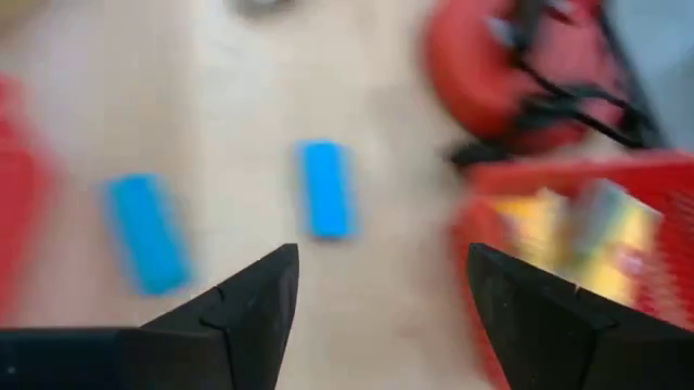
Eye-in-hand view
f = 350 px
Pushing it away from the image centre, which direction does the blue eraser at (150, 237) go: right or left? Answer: Left.
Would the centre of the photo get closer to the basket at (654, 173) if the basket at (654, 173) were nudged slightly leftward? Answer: Yes.
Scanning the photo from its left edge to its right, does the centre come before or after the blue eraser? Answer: After.
